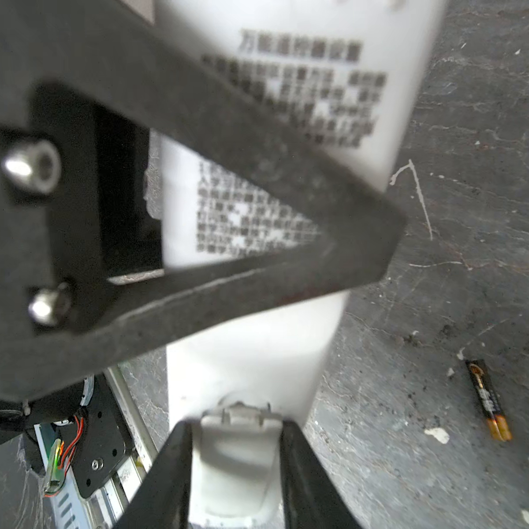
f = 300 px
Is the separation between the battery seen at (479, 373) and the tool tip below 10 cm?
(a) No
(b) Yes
(a)
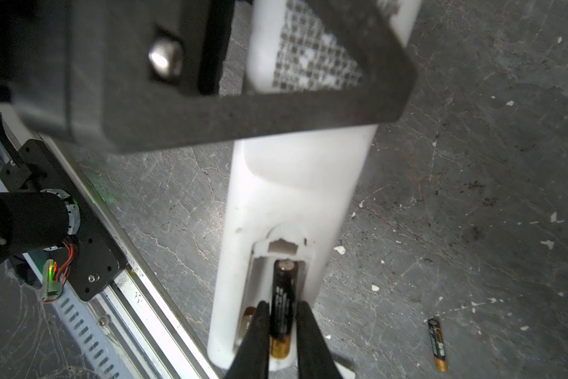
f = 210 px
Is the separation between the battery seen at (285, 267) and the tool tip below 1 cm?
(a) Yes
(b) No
(b)
